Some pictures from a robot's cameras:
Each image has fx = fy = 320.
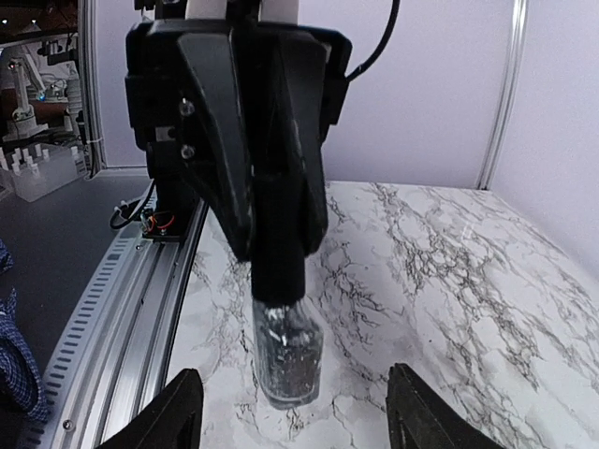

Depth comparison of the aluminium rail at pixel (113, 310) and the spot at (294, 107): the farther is the aluminium rail at pixel (113, 310).
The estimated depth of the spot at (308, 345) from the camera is 0.081 m.
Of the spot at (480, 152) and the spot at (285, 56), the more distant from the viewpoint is the spot at (480, 152).
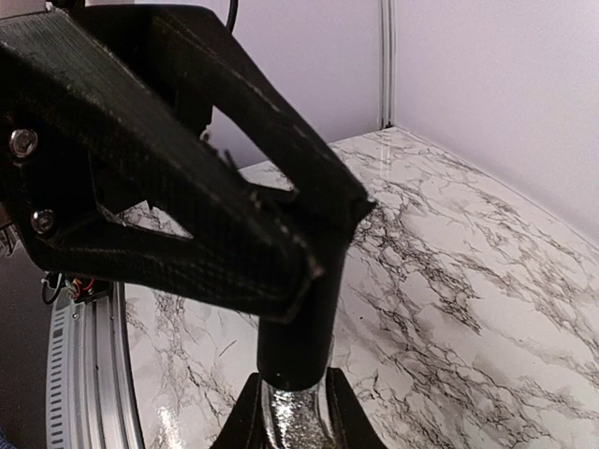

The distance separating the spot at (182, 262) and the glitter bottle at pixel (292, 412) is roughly 0.046 m.
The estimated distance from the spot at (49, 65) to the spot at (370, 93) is 0.880 m.
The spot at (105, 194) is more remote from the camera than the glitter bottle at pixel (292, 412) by 0.023 m.
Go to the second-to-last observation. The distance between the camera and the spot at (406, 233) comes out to 0.526 m.
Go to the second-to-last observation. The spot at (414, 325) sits 0.344 m from the camera.
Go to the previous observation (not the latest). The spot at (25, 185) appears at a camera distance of 0.517 m.
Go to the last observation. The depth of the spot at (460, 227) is 0.470 m.
